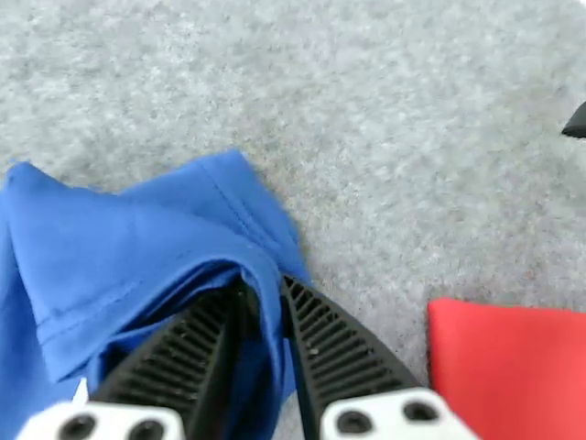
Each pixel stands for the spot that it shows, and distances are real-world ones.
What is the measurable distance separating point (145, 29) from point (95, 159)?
0.09 meters

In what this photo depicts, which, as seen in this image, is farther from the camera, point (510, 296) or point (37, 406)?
point (510, 296)

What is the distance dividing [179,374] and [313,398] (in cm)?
2.8

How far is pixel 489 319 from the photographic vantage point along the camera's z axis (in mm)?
209

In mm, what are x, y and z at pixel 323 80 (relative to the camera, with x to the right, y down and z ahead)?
(25, -83, 259)

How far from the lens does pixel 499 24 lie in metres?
0.30

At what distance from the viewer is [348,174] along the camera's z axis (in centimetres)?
23.7

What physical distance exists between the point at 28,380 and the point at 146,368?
11.0 centimetres

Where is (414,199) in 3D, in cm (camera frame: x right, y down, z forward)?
(7.5, -0.9, 23.9)

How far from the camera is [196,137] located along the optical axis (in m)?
0.23

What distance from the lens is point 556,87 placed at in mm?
292

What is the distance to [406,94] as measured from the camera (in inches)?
10.46

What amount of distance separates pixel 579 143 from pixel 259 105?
21.6 cm

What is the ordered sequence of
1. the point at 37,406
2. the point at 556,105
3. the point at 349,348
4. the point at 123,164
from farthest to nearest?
the point at 556,105 > the point at 123,164 > the point at 37,406 > the point at 349,348

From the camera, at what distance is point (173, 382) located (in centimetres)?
8.5

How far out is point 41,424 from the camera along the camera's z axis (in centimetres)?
7.0

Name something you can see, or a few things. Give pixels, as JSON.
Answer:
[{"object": "blue shirt", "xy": [120, 247]}]

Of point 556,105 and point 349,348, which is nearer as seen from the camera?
point 349,348
